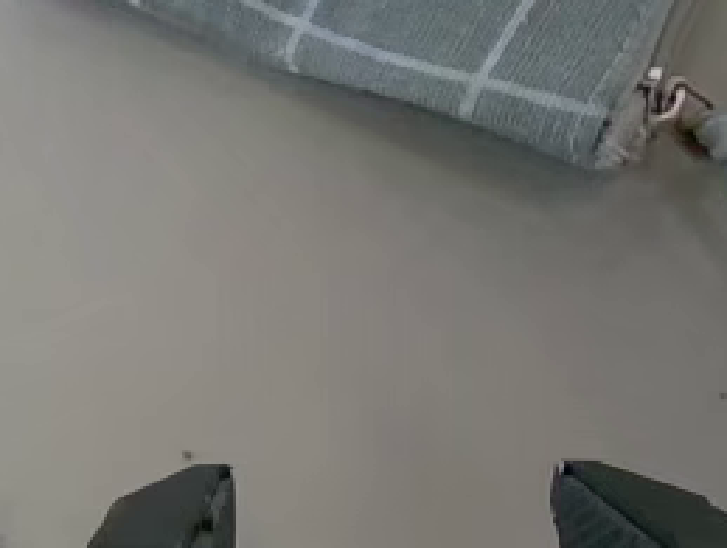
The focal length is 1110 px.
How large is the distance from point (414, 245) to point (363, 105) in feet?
0.096

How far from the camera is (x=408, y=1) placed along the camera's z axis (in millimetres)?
180

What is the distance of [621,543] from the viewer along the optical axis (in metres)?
0.084

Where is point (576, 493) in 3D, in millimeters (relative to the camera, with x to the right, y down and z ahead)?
(18, 19, 95)

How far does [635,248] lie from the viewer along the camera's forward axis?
0.566ft

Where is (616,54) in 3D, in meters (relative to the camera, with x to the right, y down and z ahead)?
(0.037, -0.032, 0.173)

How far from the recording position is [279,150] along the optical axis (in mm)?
181

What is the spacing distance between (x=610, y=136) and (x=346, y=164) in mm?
40

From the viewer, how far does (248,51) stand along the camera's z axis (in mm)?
186

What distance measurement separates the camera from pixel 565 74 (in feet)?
0.561

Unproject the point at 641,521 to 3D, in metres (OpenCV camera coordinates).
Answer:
(0.021, 0.018, 0.082)

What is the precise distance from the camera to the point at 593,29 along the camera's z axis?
0.176m

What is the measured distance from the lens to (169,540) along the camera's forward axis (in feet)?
0.259

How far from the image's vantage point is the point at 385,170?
0.588 ft
